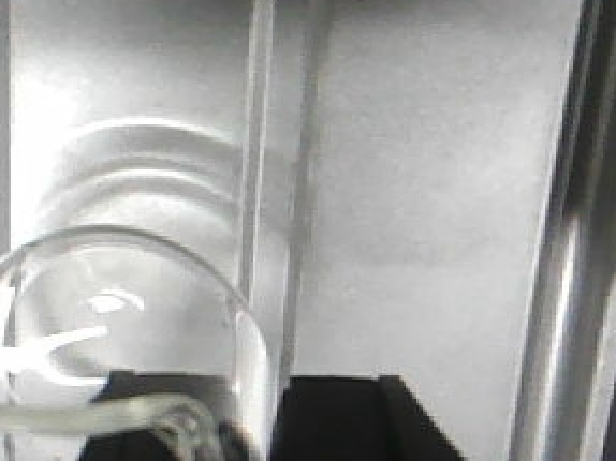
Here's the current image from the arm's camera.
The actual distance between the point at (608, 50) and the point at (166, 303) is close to 7.6 cm.
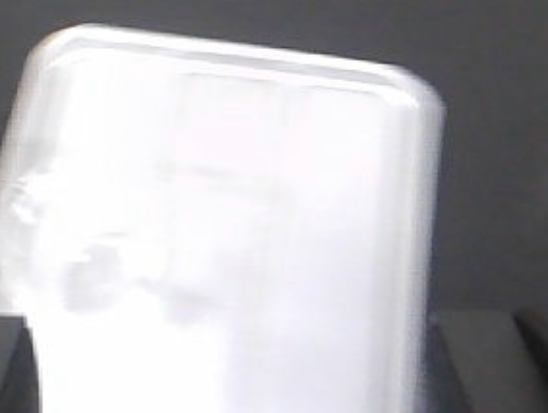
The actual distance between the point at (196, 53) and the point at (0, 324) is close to 27.2 cm.
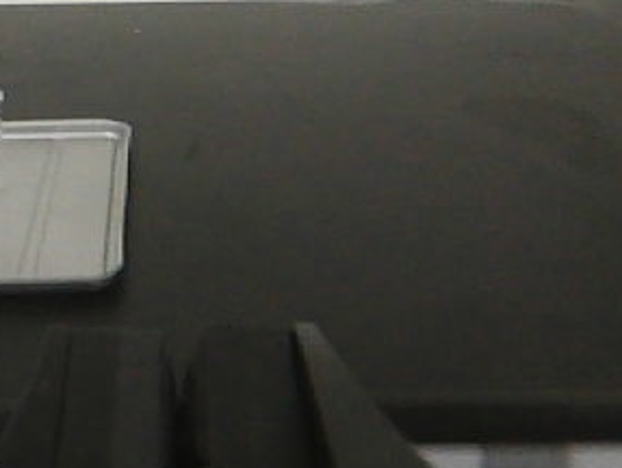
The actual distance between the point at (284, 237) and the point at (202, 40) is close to 42.7 cm.
